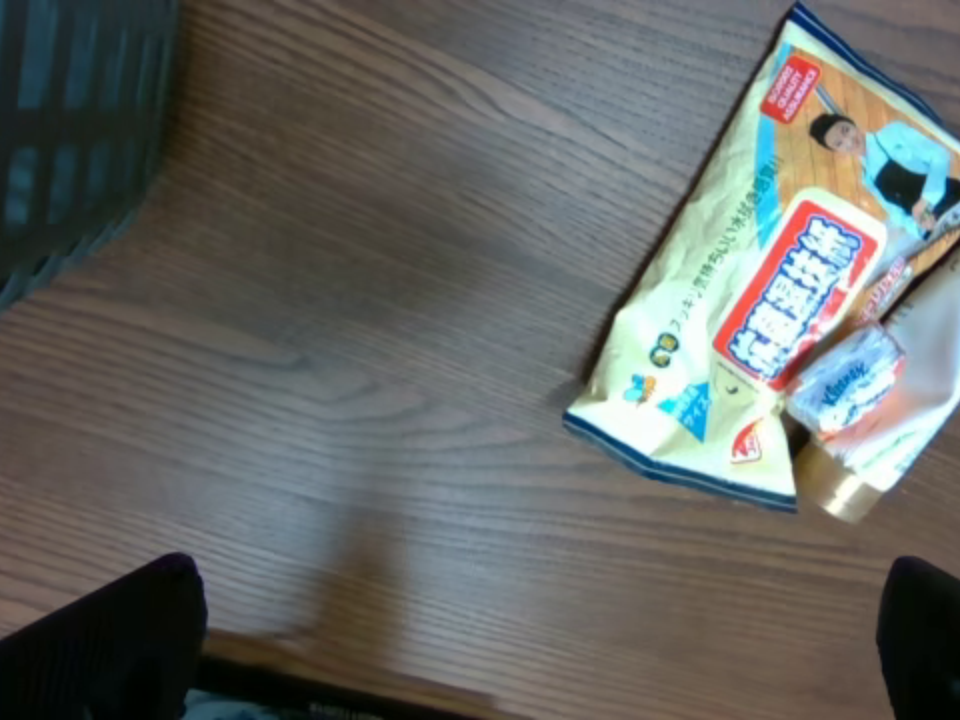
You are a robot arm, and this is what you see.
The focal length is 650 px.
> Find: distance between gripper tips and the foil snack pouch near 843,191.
30.0 cm
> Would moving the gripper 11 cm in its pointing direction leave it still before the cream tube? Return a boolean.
true
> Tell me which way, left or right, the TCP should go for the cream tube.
right
